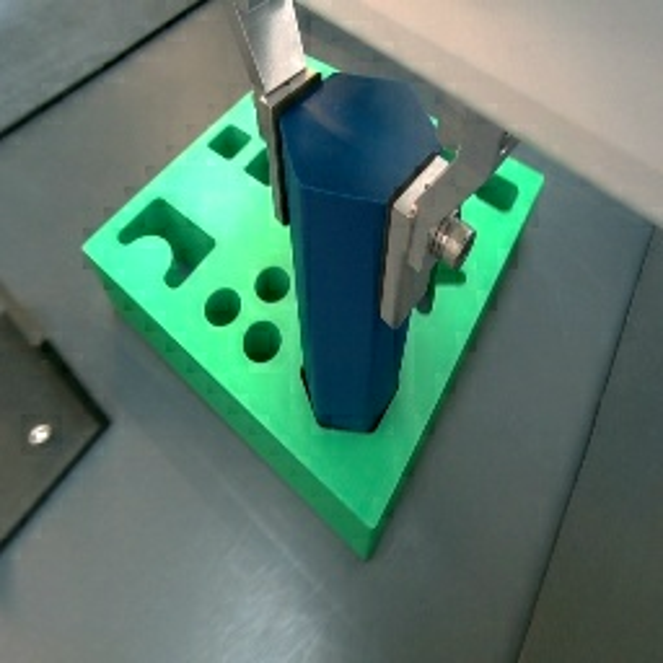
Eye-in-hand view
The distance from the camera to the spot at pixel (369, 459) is 8.0 inches.
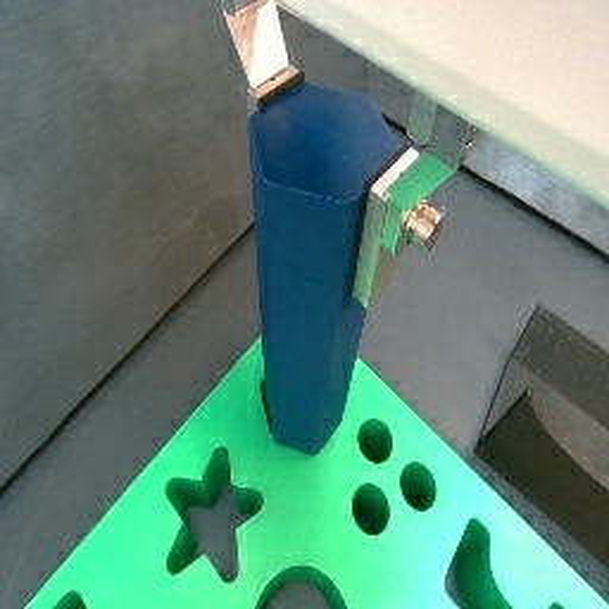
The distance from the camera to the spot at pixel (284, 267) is 5.2 inches.
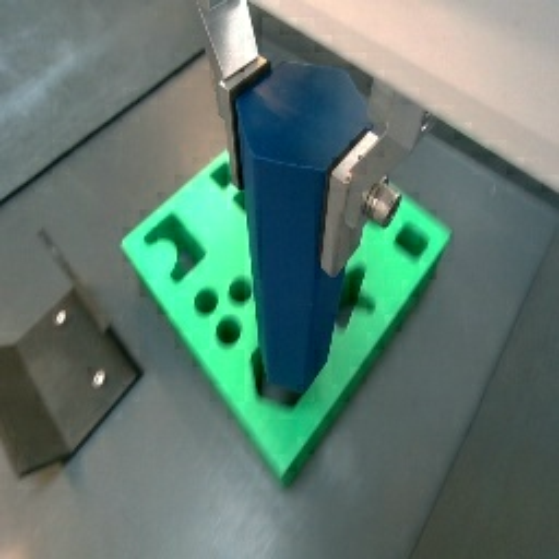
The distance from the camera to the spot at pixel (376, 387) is 12.6 inches.
